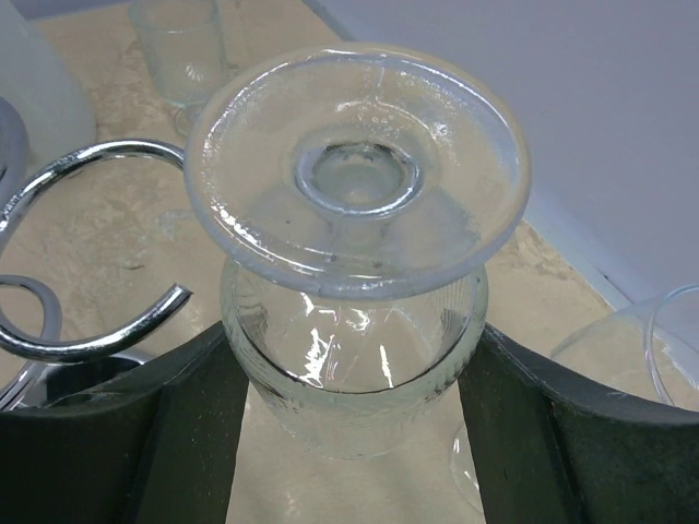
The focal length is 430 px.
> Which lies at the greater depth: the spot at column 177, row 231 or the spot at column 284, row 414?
The spot at column 177, row 231.
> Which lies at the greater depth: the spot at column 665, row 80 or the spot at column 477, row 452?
The spot at column 665, row 80.
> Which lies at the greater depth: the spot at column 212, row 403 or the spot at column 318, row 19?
The spot at column 318, row 19.
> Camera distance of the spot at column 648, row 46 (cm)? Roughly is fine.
30 cm.
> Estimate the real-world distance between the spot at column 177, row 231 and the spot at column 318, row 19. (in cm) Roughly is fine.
36 cm.
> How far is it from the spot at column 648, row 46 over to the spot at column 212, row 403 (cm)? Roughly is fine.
36 cm.
